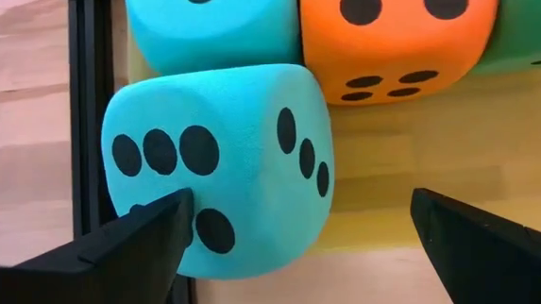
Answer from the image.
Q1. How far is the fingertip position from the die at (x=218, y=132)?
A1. 38 millimeters in a straight line.

